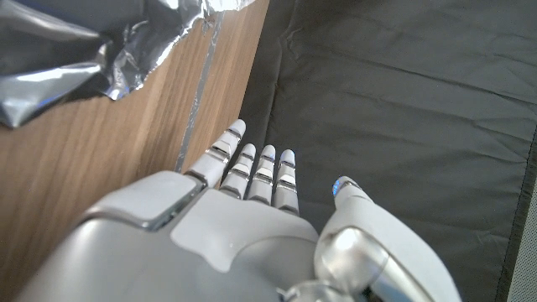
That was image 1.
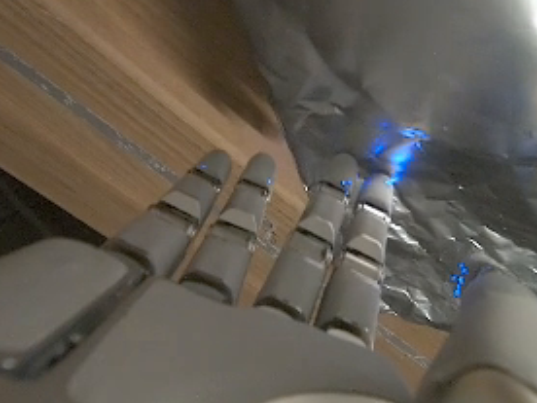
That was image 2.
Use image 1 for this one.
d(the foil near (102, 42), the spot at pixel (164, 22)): 2.2 in
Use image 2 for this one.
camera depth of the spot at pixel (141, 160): 12.2 in
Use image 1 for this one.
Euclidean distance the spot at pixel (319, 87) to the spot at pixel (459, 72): 15.7 in
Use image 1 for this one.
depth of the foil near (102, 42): 4.2 in
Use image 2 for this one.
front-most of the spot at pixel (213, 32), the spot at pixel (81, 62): The spot at pixel (213, 32)
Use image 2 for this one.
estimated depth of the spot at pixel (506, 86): 4.7 in
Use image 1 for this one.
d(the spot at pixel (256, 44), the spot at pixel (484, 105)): 25.8 in
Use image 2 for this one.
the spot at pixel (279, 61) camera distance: 5.9 in
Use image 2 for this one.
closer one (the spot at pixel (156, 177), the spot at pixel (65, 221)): The spot at pixel (156, 177)
